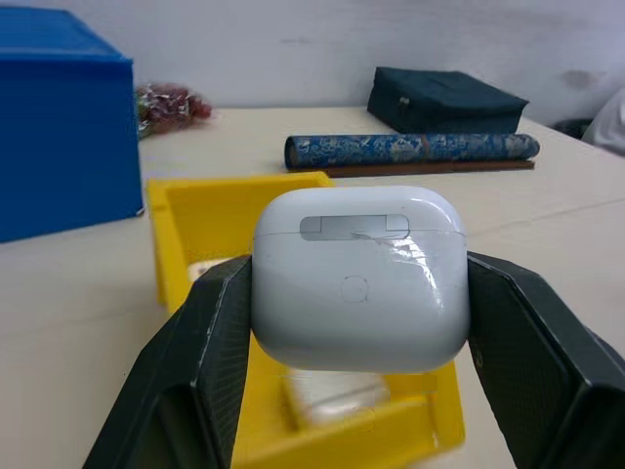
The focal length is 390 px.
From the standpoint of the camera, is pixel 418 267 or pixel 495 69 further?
pixel 495 69

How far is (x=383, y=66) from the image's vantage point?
0.768m

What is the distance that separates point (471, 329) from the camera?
9.1 centimetres

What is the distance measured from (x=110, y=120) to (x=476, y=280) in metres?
0.311

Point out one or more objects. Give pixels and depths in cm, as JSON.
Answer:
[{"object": "white case", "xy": [360, 278], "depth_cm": 8.8}]

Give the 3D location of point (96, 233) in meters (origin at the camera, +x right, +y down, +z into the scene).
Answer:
(-0.187, -0.006, 0.330)

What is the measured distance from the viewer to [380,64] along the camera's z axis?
76.4cm

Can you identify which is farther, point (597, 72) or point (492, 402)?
point (597, 72)

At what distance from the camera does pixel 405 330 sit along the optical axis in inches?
3.32

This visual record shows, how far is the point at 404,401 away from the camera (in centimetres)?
18.1

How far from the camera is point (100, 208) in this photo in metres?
0.333

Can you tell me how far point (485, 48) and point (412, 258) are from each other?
3.185 ft

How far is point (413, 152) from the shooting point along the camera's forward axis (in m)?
0.514

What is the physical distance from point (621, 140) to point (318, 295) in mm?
1183

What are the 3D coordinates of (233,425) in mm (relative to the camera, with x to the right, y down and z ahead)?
(-15, 36, 74)

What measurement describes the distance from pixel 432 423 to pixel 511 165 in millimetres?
515

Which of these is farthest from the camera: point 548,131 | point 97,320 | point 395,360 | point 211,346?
point 548,131

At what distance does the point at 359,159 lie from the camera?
48.6cm
